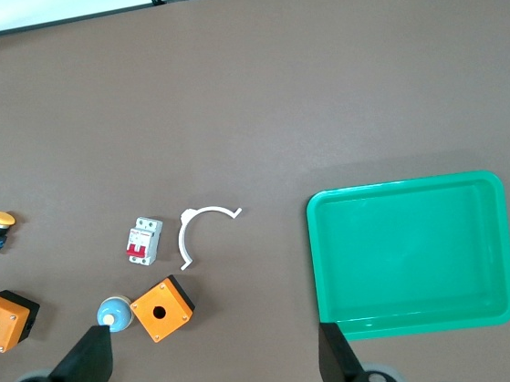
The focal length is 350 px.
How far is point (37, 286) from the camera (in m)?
0.670
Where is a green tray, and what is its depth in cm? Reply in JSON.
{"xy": [411, 254], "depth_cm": 62.2}
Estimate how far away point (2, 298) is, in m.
0.638
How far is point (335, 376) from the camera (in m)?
0.123
